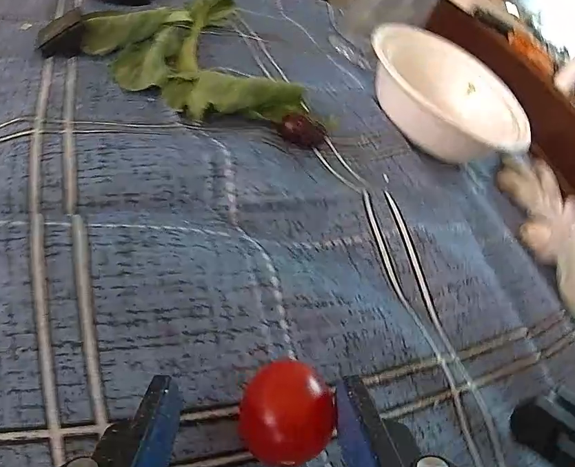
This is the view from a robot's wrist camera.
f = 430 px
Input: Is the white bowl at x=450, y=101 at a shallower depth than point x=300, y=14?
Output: yep
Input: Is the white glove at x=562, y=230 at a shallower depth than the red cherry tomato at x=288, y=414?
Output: nope
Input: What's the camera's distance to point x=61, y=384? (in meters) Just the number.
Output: 0.108
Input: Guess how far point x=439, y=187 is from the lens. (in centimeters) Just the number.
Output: 25.8
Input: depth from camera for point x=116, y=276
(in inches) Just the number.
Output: 5.3
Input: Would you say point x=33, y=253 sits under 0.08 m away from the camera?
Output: nope
